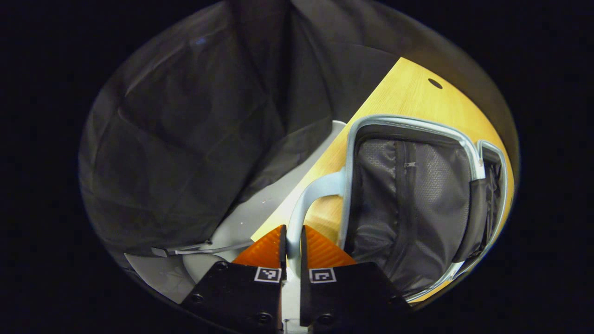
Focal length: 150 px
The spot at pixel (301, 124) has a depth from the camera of 76.2 cm.
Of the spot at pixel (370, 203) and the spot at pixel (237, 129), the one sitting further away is the spot at pixel (237, 129).
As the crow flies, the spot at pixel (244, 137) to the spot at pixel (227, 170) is 19.4 cm.
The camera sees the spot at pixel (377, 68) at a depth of 42.3 cm.
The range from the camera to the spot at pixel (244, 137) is 57.0 cm.
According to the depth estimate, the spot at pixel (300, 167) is 102.6 cm from the camera.
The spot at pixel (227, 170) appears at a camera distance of 62.6 cm.
